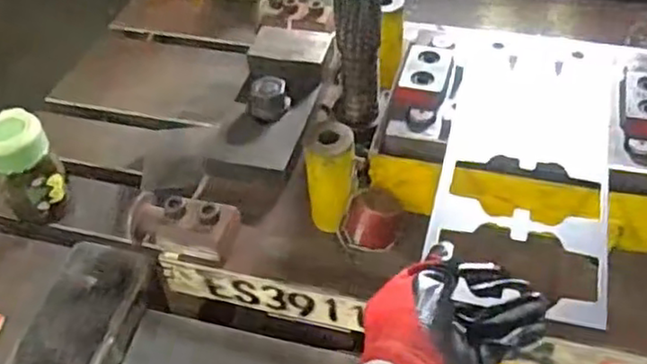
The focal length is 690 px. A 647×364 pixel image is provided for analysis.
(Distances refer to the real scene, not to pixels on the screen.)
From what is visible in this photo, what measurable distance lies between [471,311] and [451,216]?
3.07 inches

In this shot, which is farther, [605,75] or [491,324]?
[605,75]

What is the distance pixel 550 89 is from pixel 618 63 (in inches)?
2.78

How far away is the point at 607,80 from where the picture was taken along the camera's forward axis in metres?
0.59

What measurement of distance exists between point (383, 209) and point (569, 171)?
146 mm

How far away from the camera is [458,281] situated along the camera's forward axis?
17.95 inches

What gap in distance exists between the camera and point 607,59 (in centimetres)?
60.6

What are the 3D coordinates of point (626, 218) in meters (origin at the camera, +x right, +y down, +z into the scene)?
(0.240, 0.029, 0.545)

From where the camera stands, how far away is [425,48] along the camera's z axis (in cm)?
62.1

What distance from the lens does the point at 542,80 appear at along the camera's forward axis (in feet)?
1.96

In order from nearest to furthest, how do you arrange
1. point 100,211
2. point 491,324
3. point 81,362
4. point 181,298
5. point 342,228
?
1. point 491,324
2. point 81,362
3. point 342,228
4. point 181,298
5. point 100,211

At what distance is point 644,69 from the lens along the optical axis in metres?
0.59

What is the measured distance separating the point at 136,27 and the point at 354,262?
67.6cm

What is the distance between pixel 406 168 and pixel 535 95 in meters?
0.13

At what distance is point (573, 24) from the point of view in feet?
4.45

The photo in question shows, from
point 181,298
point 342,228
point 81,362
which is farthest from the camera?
point 181,298

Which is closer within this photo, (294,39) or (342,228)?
(342,228)

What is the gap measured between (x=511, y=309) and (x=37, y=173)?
547 mm

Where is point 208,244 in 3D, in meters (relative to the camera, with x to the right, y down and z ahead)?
(-0.095, 0.051, 0.575)

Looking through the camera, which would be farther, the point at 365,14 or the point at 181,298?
the point at 181,298

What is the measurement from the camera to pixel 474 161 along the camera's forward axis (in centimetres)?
53.4

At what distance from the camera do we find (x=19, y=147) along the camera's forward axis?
0.74 meters

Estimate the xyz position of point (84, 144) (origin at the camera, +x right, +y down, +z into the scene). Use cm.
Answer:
(-31.0, -4.9, 89.8)
